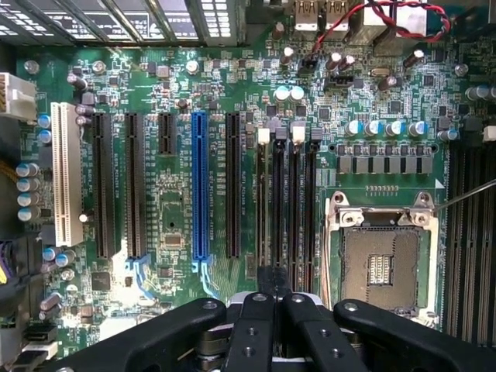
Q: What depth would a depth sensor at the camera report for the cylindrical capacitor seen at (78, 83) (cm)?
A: ~18.1cm
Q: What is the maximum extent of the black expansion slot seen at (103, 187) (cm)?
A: ~8.7cm
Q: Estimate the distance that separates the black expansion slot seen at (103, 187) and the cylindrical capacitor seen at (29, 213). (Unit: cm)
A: ~4.8cm
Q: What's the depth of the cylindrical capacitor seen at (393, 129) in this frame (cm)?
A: ~18.4cm
